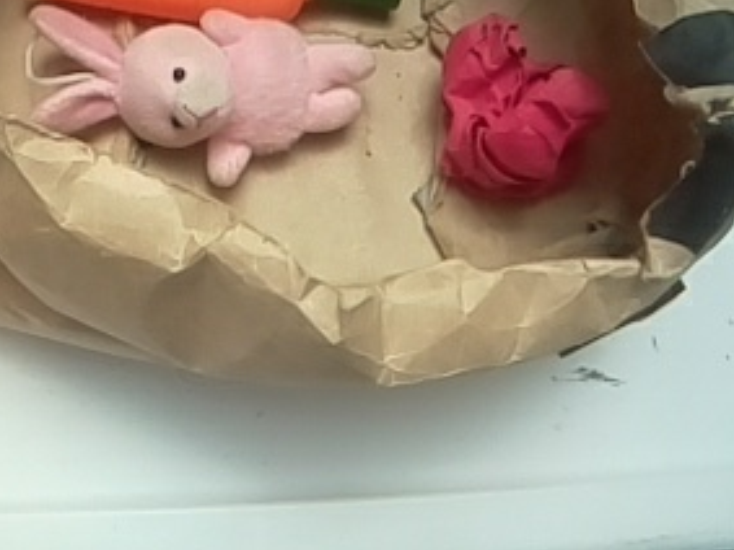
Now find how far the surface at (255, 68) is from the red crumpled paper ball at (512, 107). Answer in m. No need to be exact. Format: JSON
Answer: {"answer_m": 0.08}
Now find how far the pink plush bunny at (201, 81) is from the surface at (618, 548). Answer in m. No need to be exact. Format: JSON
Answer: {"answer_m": 0.22}
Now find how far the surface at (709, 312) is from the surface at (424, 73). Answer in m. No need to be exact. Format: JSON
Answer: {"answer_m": 0.14}
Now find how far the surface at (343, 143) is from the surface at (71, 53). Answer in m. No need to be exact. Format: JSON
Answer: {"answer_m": 0.10}
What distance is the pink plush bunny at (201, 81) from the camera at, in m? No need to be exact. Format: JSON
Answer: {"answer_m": 0.28}
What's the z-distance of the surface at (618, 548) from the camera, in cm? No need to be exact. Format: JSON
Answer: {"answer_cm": 32}
